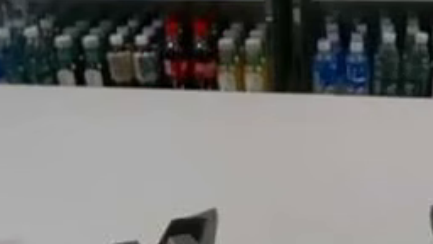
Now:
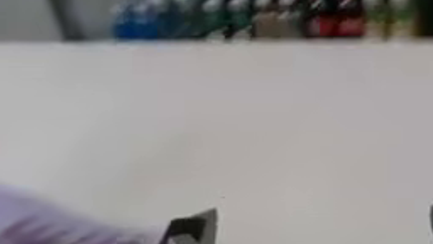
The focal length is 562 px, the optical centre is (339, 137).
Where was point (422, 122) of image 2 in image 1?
[209, 166]
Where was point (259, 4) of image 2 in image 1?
[113, 42]
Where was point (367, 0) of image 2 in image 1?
[223, 44]
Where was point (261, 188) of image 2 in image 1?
[43, 227]
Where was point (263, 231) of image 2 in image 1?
out of view
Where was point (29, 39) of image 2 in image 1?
out of view
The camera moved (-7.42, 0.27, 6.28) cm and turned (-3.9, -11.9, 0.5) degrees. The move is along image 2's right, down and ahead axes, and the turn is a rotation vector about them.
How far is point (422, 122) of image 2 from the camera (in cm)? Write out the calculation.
Match in image 1: (209, 166)
Lens distortion: small
With the camera's turn undone = (209, 166) rotated by (3.9, 11.9, -0.5) degrees = (328, 128)
Shift in x = 328 - 422 = -94 px
Pixels from centre = 328 - 339 = -11 px
Depth = (focal length · move right - pixels from centre · move ahead) / shift = (562 · (-7.42) - (-11) · 6.28) / (-94) = (-4170.04 - (-69.08)) / (-94) = -4100.96 / (-94) = 43.6 cm
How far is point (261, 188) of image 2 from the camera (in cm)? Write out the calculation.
Match in image 1: (43, 227)
Lens distortion: small
With the camera's turn undone = (43, 227) rotated by (3.9, 11.9, -0.5) degrees = (181, 184)
Shift in x = 181 - 261 = -80 px
Pixels from centre = 181 - 339 = -158 px
Depth = (focal length · move right - pixels from centre · move ahead) / shift = (562 · (-7.42) - (-158) · 6.28) / (-80) = (-4170.04 - (-992.24)) / (-80) = -3177.8 / (-80) = 39.7 cm
